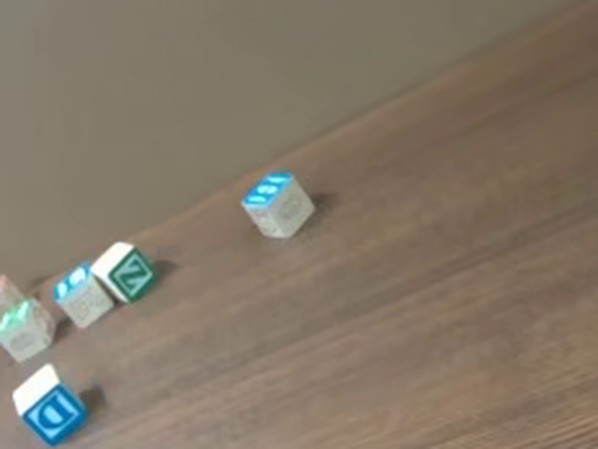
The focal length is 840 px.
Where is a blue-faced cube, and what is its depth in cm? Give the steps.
Pixel: (50, 406)
Edge pixels: (26, 380), (69, 431)
Size in the image = √((69 - 26)² + (431 - 380)²) = 67 px
Real size ≈ 4.1 cm
Distance from the camera = focal length × real size / size in the image = 840 × 4.1 / 67 = 51.4 cm
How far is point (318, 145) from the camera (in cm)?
63.9
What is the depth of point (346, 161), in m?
0.593
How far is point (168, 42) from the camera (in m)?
0.630
